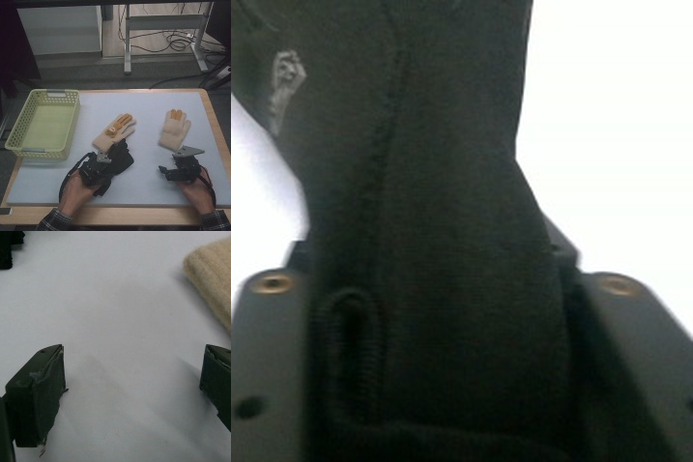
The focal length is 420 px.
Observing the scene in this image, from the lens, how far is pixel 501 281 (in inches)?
2.89

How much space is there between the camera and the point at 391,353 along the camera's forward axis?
6.9 cm

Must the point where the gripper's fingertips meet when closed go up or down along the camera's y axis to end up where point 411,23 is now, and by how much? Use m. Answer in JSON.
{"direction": "up", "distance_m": 0.036}

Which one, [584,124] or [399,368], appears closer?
[399,368]

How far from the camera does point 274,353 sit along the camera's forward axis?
2.24 inches

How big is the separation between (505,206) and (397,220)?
20 mm

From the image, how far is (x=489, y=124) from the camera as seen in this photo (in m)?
0.084

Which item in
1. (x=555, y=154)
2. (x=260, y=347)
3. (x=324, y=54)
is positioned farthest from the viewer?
(x=555, y=154)

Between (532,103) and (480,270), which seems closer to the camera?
(480,270)

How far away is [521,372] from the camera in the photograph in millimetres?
71

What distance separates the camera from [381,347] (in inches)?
2.72

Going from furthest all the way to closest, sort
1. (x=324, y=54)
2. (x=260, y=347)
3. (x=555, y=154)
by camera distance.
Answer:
(x=555, y=154)
(x=324, y=54)
(x=260, y=347)

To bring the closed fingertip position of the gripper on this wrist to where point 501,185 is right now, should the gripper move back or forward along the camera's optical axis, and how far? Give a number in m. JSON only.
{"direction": "back", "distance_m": 0.026}

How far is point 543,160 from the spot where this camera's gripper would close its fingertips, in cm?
4.7

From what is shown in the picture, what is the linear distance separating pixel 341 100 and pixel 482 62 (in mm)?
30

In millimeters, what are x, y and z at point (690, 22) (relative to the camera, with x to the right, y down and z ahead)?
(77, -71, 156)

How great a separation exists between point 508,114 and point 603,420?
0.059 m

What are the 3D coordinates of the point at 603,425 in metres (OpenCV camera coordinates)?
(0.021, 0.029, 0.066)

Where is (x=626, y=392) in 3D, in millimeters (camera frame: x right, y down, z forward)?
(22, 22, 62)

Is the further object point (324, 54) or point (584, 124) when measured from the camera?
point (584, 124)

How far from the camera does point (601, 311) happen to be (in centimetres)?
7.5

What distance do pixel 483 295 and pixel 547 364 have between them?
0.016 meters

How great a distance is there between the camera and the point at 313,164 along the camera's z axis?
0.254ft

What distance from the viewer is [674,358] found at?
2.58 inches

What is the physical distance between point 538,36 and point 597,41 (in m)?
0.020

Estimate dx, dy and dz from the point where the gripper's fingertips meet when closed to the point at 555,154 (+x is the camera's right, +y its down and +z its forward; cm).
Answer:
(4.0, -1.9, 2.6)

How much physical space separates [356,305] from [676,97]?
0.128 metres
